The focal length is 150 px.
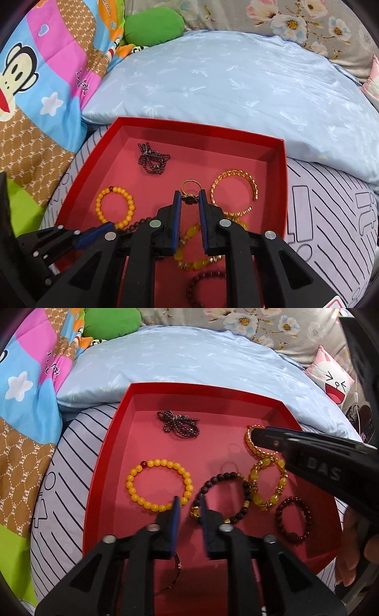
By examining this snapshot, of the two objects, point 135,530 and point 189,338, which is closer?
point 135,530

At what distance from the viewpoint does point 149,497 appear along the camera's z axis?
0.447 feet

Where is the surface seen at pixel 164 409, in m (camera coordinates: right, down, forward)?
(-0.037, -0.078, 0.204)

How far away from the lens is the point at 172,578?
9.7 centimetres

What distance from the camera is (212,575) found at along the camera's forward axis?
0.102 meters

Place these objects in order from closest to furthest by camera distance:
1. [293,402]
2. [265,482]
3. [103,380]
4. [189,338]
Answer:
[265,482]
[103,380]
[293,402]
[189,338]

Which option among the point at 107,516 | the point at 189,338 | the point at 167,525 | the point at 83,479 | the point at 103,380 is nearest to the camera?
the point at 167,525

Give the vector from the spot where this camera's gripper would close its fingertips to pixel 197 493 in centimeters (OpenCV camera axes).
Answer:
(0.8, -0.3, 1.5)

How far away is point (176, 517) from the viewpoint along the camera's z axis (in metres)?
0.092

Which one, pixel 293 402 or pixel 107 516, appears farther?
pixel 293 402

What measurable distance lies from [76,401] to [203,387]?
218 mm

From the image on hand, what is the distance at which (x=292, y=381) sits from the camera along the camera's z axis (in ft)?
1.171

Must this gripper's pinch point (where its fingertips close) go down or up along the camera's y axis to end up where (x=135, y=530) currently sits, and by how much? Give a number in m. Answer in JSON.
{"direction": "down", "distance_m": 0.028}

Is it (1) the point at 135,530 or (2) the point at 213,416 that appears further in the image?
(2) the point at 213,416

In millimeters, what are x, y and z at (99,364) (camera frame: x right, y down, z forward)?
(-199, -216, 222)

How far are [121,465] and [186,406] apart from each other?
122mm

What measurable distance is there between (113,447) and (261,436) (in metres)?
0.143

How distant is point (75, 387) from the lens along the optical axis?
17.5 centimetres

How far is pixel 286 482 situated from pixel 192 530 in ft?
0.442

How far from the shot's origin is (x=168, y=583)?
0.307 feet

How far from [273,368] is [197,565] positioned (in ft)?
1.934

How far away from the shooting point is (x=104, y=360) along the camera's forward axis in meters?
0.234

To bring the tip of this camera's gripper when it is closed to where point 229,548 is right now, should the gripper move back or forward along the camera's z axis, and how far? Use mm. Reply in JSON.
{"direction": "back", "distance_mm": 67}

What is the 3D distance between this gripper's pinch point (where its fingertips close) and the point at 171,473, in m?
0.038

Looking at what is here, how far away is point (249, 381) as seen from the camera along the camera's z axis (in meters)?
0.248

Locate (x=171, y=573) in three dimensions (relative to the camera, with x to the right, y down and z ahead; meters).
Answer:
(-0.015, 0.097, 0.099)

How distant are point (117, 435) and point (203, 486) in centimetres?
10.4
